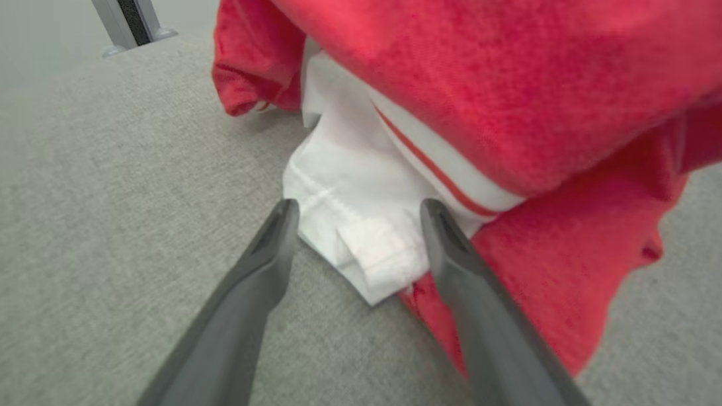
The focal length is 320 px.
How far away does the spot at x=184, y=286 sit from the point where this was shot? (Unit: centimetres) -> 10.8cm.
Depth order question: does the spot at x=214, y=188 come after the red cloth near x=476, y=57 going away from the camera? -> Yes
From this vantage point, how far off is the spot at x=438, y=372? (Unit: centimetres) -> Around 9.4cm.
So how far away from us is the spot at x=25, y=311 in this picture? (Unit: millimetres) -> Estimated at 102mm.
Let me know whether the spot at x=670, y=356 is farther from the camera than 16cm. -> No
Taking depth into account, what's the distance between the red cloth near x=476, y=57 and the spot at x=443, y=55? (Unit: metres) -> Around 0.007m, point to point.
